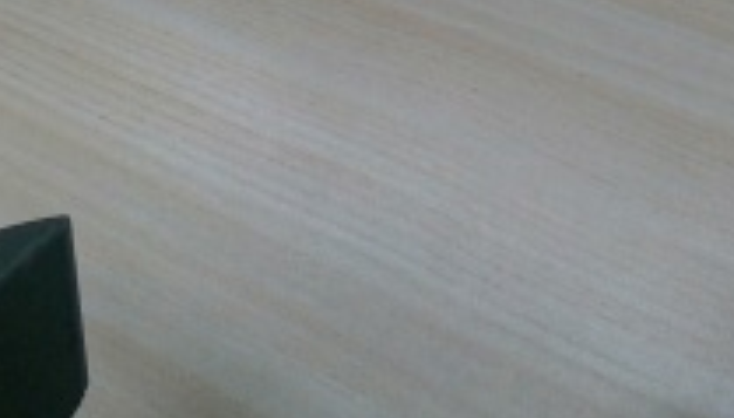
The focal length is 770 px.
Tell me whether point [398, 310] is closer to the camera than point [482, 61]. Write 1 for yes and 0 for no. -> 1
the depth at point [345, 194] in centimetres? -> 16.7
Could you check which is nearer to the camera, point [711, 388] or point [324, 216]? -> point [711, 388]
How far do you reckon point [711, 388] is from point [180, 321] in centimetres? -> 10.1
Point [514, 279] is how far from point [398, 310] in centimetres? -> 2.4
